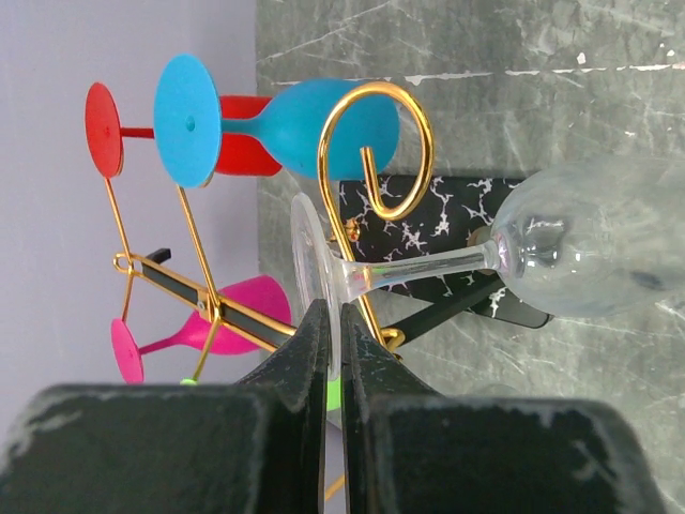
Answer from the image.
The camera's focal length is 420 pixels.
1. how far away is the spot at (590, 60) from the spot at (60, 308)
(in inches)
~24.3 in
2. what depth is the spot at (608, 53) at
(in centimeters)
Estimated at 33.1 cm.
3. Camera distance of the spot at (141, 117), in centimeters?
The camera is 52.8 cm from the spot at (141, 117).
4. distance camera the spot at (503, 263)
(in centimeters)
Depth: 17.1 cm.
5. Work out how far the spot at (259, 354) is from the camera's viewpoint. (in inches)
About 30.4 in.
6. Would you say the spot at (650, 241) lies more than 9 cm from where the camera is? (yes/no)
Yes.
